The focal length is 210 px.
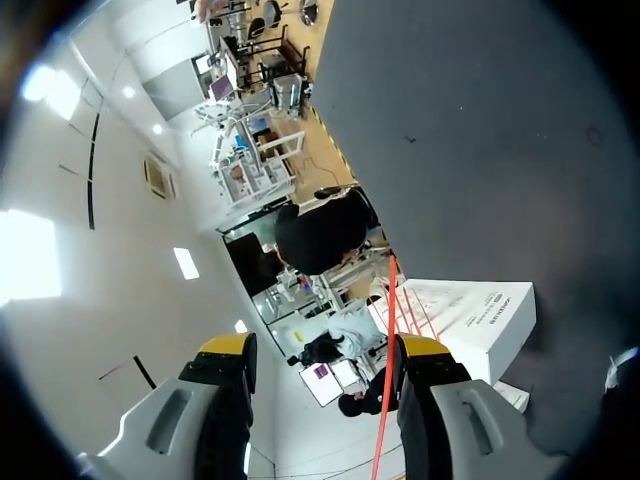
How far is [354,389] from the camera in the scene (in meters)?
2.959

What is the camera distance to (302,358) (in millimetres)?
3070

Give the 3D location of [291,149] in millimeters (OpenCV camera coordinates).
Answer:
(-600, -1692, 3461)

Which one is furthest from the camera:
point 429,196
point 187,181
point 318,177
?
point 187,181

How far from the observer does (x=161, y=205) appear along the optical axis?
9.263 ft

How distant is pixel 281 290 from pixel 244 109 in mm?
2565

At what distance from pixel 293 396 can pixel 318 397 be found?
6.650 feet

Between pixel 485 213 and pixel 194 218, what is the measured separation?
5.156m

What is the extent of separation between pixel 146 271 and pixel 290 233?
2065mm

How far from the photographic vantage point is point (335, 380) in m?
2.222

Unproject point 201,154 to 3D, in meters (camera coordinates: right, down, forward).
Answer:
(-2.963, -2.157, 4.091)

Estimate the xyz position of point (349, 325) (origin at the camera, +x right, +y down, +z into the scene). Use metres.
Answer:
(0.167, 0.555, 1.367)

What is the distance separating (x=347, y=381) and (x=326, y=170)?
2756mm

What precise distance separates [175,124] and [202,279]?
13.716 feet

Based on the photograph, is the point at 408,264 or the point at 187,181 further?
the point at 187,181

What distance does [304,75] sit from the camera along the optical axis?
5.716 ft

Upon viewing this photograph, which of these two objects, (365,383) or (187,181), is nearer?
(365,383)

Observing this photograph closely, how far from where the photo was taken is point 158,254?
2.303 meters

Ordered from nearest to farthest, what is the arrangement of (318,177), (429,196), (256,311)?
1. (429,196)
2. (318,177)
3. (256,311)

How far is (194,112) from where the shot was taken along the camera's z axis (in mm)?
2157

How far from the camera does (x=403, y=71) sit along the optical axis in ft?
0.588

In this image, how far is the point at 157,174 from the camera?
2.846m
